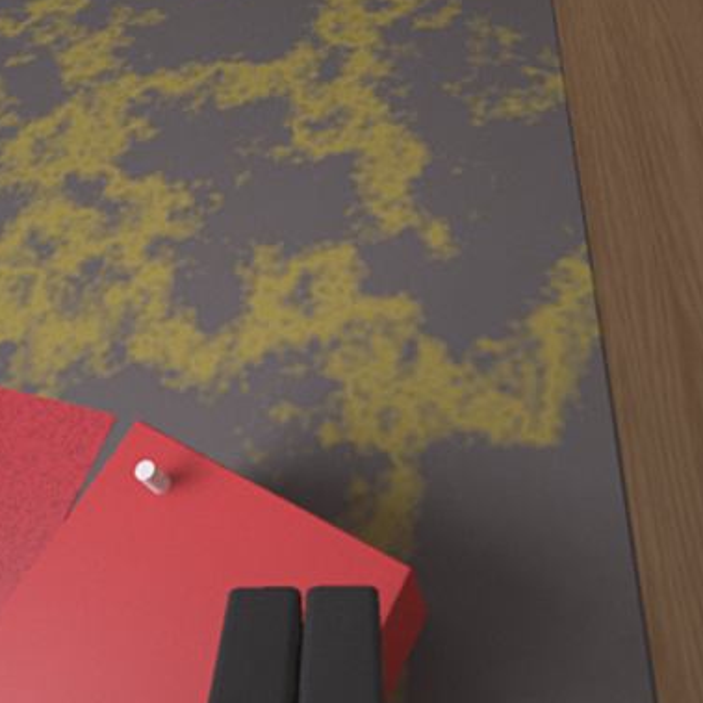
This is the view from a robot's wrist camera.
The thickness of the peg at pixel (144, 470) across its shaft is 0.5 cm.
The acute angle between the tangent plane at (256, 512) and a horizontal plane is 0 deg.
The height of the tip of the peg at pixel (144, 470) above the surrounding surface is 1.1 cm.
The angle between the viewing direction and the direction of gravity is 31 deg.
